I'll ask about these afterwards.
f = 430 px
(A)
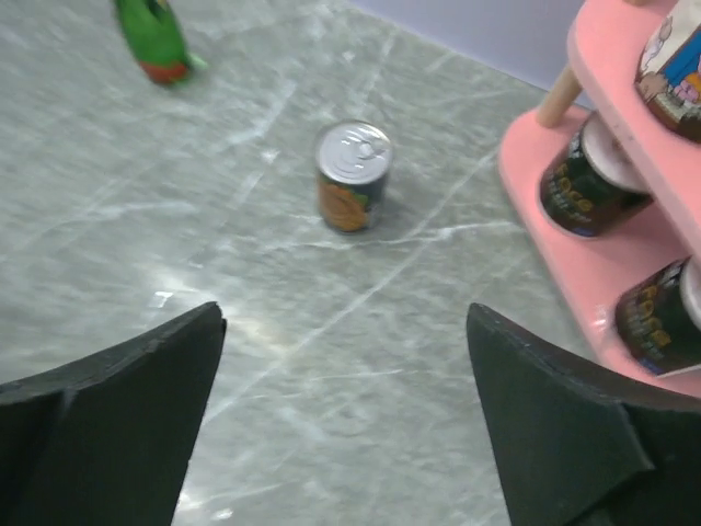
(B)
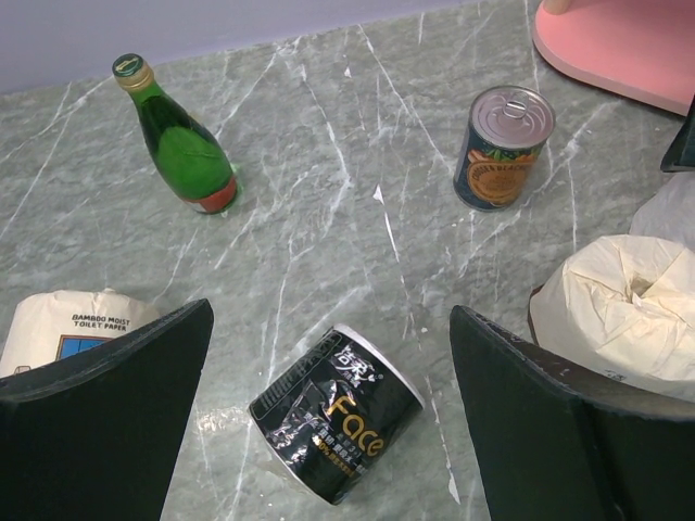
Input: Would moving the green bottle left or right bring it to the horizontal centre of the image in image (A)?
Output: right
